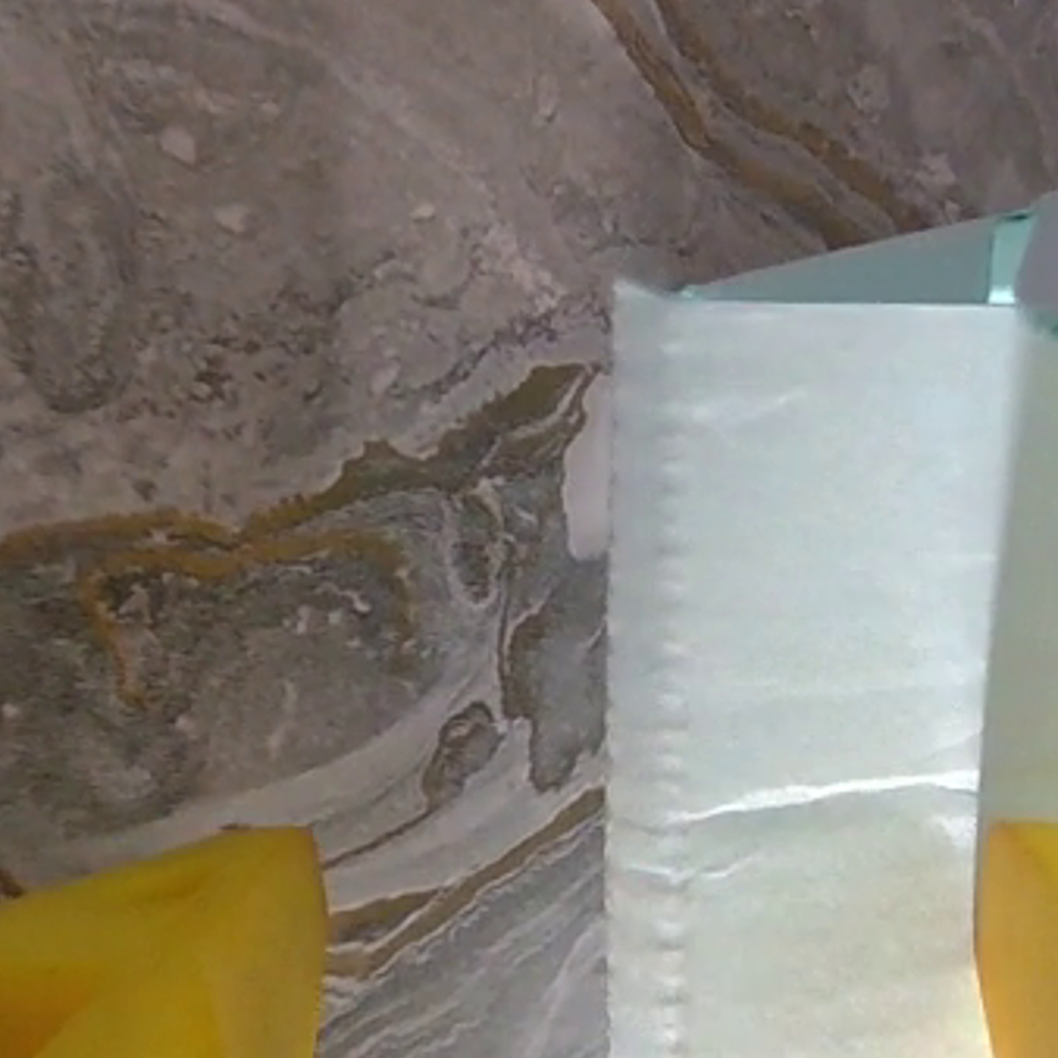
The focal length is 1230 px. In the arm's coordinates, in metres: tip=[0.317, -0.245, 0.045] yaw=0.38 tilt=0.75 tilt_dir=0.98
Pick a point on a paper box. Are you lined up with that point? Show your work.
Paper box: at (868, 436)
Where the gripper would land if lowered vertically: (646, 899)
Gap right in the picture ~ 0.009 m
Gap up in the picture ~ 0.035 m
Picture right, in the arm's axes = (cos(yaw), sin(yaw)) = (cos(0.38), sin(0.38)) = (0.929, 0.371)
Picture up, in the arm's axes = (-sin(yaw), cos(yaw)) = (-0.371, 0.929)
Move = gap right * picture right + gap up * picture up = 0.009 * (0.929, 0.371) + 0.035 * (-0.371, 0.929) = (-0.005, 0.036) m
New position = tip + move = (0.317, -0.245) + (-0.005, 0.036) = (0.312, -0.209) m
Distance to move = sqrt((-0.005)**2 + 0.036**2) = 0.036 m
Lined up (within 0.02 m)? 0.036 >= 0.02, so no
